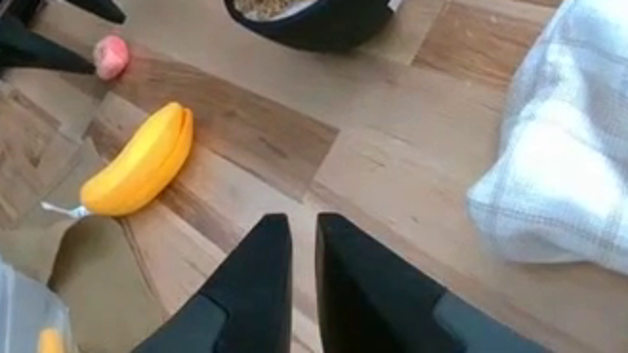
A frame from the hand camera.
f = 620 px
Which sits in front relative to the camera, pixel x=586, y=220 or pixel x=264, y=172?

Pixel x=586, y=220.

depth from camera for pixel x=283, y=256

87 mm.

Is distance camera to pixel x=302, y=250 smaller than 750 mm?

Yes.

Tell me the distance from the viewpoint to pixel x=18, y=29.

420 mm.

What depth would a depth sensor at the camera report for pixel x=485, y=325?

70 mm.

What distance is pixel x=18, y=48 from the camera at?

423 mm.

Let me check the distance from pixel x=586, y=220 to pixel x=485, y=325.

154 mm.

